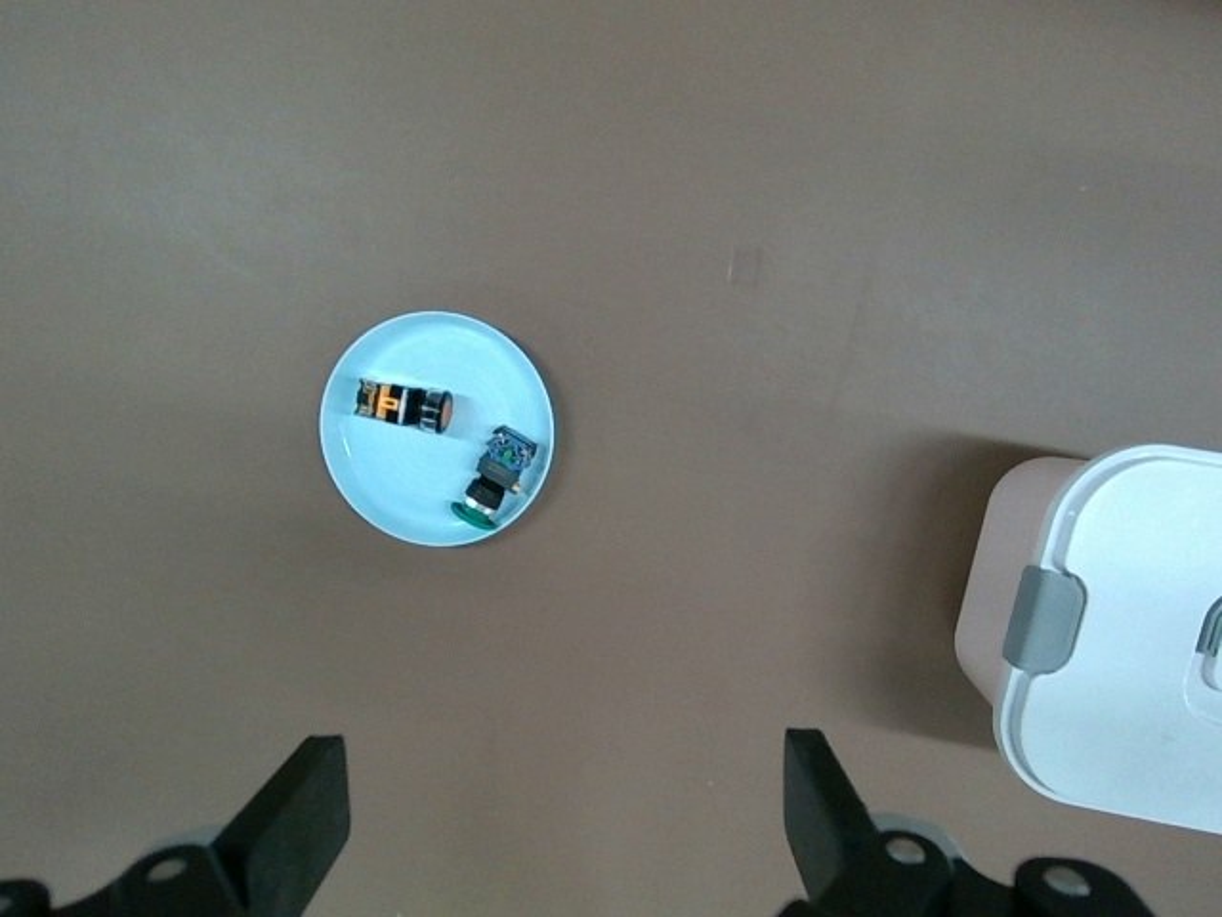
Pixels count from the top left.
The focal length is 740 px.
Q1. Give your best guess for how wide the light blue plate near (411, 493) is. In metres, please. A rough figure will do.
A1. 0.19 m

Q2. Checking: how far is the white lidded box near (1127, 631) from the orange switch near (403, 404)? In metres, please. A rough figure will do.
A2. 0.51 m

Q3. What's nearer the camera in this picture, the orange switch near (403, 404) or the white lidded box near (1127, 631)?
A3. the white lidded box

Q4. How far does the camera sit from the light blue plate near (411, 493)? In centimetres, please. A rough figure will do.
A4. 61 cm

